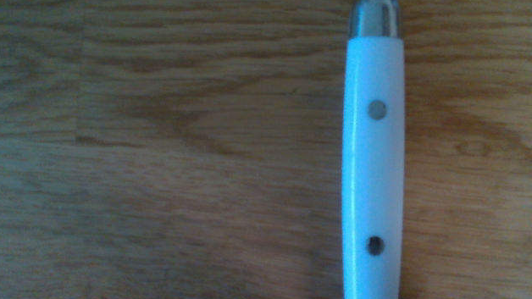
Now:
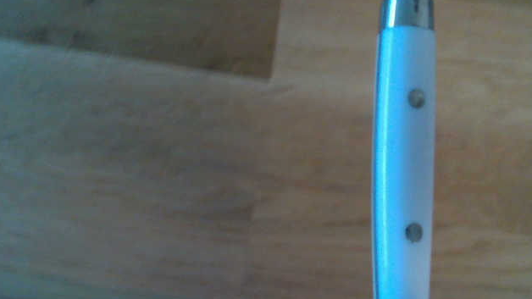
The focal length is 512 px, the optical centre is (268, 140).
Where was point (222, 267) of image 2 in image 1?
out of view
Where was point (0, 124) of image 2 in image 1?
out of view
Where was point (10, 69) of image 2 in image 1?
out of view
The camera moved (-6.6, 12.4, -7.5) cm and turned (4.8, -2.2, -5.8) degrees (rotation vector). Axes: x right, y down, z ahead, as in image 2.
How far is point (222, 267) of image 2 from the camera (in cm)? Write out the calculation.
In image 1: out of view, so can't triangulate
Estimated depth ≈ 20.7 cm
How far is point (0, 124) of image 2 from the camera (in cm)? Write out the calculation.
In image 1: out of view, so can't triangulate
Estimated depth ≈ 21.5 cm
